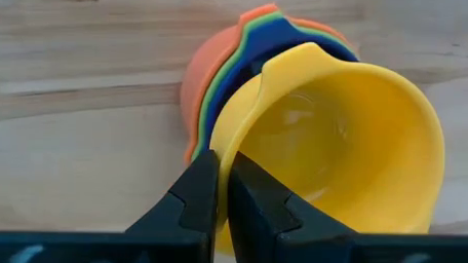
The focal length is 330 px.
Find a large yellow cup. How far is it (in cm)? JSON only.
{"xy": [328, 119], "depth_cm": 13.2}
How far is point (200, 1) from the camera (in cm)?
17.5
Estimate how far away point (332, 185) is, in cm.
13.5
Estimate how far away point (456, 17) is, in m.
0.21
